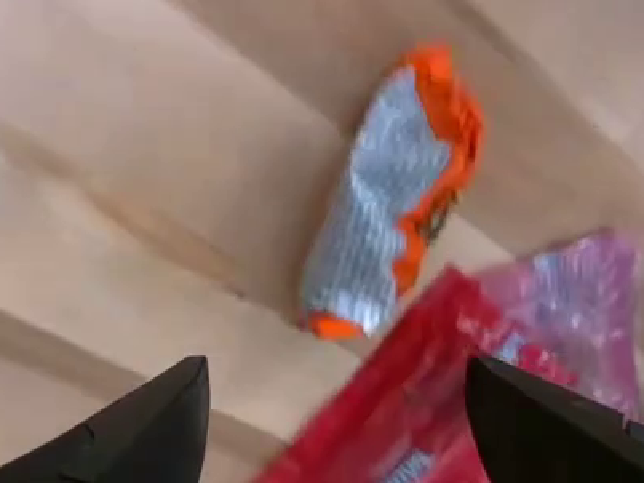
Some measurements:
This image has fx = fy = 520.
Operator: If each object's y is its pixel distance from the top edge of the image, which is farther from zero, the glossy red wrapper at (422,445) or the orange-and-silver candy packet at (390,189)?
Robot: The glossy red wrapper
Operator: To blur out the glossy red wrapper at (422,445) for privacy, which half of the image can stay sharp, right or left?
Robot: Left
